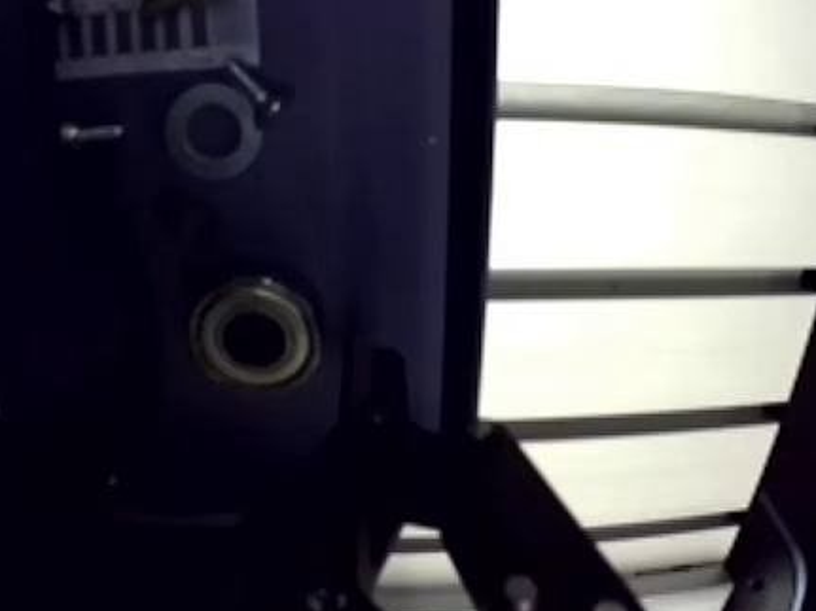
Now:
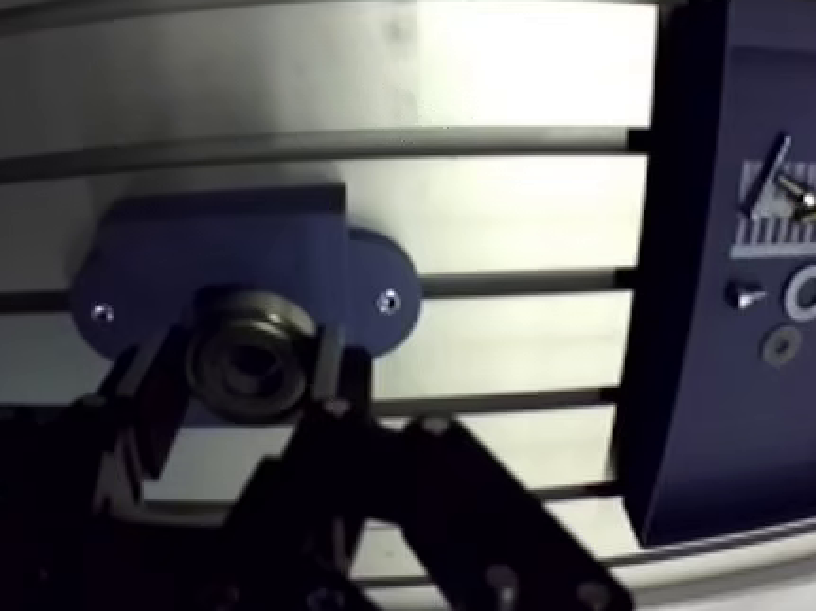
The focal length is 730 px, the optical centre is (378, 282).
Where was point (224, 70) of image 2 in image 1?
out of view
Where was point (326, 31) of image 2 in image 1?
out of view
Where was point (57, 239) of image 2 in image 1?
out of view
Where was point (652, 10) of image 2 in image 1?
out of view
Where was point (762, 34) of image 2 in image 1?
out of view
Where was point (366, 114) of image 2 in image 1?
out of view
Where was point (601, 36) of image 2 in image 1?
out of view
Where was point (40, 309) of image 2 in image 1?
out of view
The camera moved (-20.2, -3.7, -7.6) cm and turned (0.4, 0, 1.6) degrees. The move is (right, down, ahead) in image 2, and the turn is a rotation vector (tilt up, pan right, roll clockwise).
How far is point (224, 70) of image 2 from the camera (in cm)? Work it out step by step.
Match in image 1: out of view, so can't triangulate
Depth by eye: about 20.8 cm
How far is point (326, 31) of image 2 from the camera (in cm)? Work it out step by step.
Match in image 1: out of view, so can't triangulate
Depth by eye: about 20.4 cm
